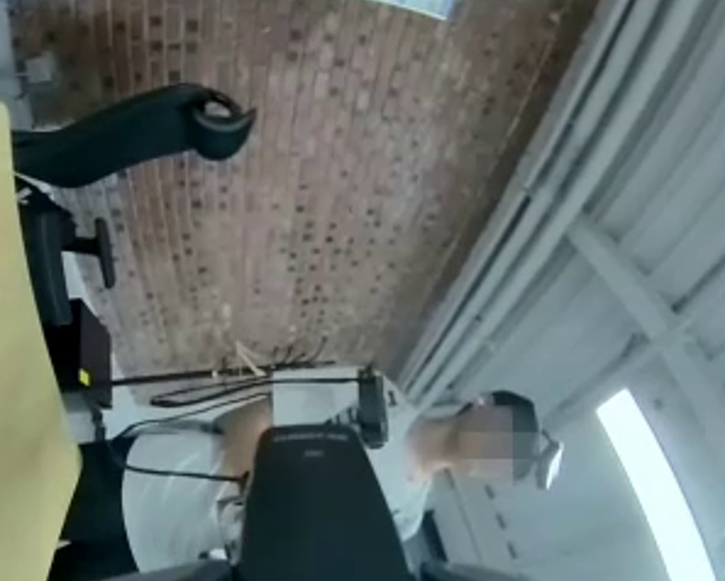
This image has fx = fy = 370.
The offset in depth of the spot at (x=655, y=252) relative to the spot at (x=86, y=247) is 0.48m.
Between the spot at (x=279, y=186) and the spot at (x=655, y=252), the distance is 1.72m.
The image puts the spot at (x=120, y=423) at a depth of 2.31m.
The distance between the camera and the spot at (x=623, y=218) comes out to 1.70m.
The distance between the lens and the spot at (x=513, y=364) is 2.37m.
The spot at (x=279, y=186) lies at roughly 1.61m from the camera.
